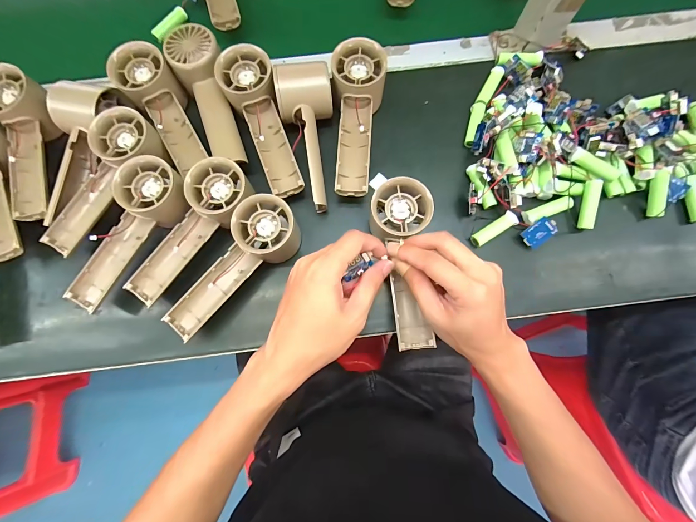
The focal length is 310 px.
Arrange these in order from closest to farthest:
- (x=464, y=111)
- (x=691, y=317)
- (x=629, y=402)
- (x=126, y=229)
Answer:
(x=126, y=229) → (x=464, y=111) → (x=691, y=317) → (x=629, y=402)

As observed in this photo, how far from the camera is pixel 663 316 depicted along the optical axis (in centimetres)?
46.3

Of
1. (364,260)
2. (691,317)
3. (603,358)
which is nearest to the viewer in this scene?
(364,260)

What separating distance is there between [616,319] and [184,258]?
67.2cm

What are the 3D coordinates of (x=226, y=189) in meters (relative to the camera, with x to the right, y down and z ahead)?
(-0.118, -0.070, 0.305)

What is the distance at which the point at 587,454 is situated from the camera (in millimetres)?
278

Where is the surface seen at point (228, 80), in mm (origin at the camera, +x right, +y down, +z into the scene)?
(-123, -186, 324)

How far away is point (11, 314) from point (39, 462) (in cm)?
88.2

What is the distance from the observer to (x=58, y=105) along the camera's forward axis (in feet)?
1.061

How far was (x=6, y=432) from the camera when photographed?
1136 millimetres

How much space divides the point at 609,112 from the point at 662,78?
0.079 metres

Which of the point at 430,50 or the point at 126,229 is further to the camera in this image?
the point at 430,50

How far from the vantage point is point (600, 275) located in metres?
0.332

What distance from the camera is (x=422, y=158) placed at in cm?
35.9

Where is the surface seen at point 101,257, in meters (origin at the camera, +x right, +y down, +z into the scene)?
(-0.244, -0.003, 0.310)

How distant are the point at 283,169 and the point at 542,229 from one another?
0.276m

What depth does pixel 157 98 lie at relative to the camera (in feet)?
1.091

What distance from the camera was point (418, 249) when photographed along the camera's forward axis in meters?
0.258

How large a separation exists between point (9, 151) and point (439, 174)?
45.9cm

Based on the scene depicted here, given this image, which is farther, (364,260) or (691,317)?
(691,317)

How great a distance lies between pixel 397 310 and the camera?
29.8cm

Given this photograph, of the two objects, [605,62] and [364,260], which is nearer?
[364,260]

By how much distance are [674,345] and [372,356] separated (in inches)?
18.22
